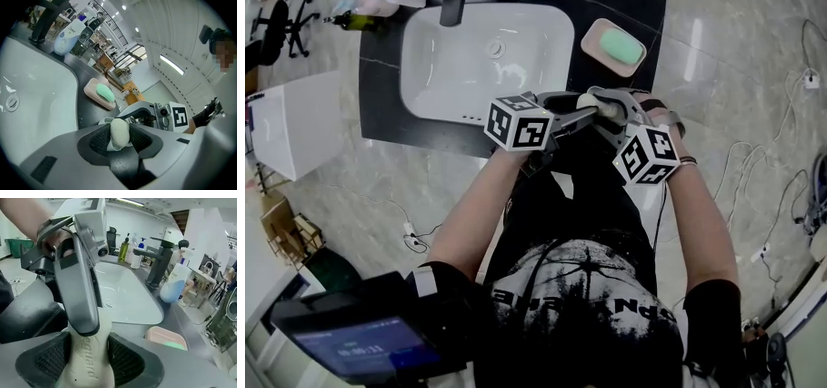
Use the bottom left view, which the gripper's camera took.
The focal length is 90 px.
Taking the surface at 142,332 as the closer one, how much farther is the surface at 163,216?
Answer:
4077 mm
From the camera's point of view, is the surface at 68,294 more than 120 mm away?
Answer:
No
Which of these is closer to the viewer: the surface at 7,246 or the surface at 99,213?
Answer:
The surface at 99,213
